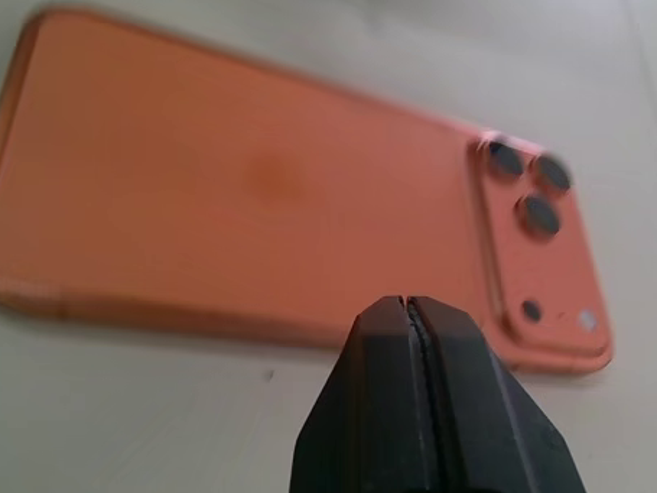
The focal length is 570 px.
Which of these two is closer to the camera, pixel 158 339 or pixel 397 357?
pixel 397 357

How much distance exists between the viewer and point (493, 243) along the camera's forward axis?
174mm

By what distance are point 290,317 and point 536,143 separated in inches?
5.79

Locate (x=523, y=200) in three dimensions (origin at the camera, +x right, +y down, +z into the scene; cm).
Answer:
(6.4, -1.5, 18.4)

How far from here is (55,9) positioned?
5.90 inches

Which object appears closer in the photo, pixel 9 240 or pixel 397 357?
pixel 397 357

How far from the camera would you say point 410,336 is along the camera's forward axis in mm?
76

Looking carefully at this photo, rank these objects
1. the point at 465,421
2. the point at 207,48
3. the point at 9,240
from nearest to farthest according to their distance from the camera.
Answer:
the point at 465,421 < the point at 9,240 < the point at 207,48

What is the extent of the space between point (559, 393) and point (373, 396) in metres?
0.131

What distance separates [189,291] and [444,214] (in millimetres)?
83

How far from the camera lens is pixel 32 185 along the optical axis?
4.95 inches

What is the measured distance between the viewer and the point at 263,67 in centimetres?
17.0

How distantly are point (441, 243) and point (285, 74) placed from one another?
0.224 feet

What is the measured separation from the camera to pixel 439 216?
0.565ft

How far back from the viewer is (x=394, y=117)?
18.4cm

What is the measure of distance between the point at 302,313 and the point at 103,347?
1.75 inches

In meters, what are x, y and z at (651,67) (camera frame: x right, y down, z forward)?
(0.178, -0.099, 0.308)

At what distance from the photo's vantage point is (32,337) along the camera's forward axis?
12.0 centimetres

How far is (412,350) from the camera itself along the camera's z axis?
0.240ft

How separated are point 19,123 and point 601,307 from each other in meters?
0.172

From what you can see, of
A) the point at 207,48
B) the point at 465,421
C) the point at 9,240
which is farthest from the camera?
the point at 207,48

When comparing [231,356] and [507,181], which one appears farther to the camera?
[507,181]

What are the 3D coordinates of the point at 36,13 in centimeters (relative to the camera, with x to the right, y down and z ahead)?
(-7.3, -5.8, 14.9)
